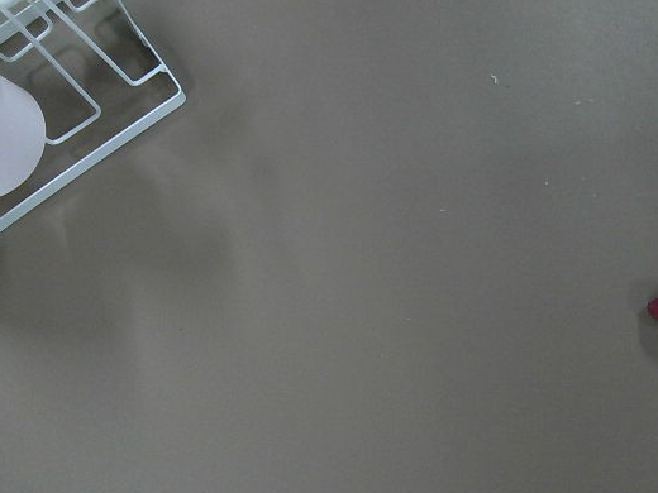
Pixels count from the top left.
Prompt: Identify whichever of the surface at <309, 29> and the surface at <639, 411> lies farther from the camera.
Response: the surface at <309, 29>

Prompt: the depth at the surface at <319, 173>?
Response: approximately 0.42 m

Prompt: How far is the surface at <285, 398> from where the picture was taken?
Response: approximately 0.39 m

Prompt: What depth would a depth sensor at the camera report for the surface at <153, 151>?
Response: approximately 0.43 m

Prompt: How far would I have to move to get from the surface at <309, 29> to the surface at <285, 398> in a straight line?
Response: approximately 0.27 m

